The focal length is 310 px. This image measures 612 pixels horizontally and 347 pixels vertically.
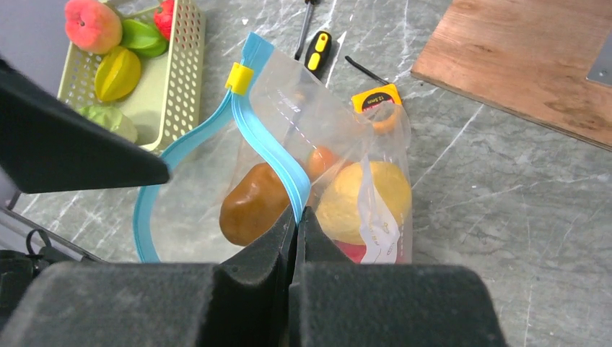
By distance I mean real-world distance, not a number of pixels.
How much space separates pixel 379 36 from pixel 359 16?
1.96 inches

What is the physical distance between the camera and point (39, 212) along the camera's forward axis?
1.772ft

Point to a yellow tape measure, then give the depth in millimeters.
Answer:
(375, 97), 387 millimeters

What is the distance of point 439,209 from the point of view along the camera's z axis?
0.349 m

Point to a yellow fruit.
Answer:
(340, 205)

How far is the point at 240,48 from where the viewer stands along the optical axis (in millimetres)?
504

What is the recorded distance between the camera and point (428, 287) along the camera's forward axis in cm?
3.2

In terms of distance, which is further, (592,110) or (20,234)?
(20,234)

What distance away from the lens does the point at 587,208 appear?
30.9 centimetres

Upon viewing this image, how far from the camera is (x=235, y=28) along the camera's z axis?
52.0 centimetres

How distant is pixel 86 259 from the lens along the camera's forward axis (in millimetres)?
479

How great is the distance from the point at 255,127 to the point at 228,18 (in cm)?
46.8

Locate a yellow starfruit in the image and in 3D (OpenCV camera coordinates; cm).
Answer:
(119, 72), at (-31.8, -16.4, 51.3)

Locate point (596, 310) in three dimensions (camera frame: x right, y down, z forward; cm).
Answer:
(26.2, 12.7, 28.6)

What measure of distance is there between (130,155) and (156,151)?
27.1 cm

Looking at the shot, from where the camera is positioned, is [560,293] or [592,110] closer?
[560,293]

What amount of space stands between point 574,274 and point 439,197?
0.457 ft

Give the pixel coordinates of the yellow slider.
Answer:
(239,76)

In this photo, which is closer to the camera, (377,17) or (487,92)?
(487,92)

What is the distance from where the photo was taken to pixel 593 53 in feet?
1.097

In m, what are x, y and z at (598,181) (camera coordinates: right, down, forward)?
(0.289, 0.010, 0.312)
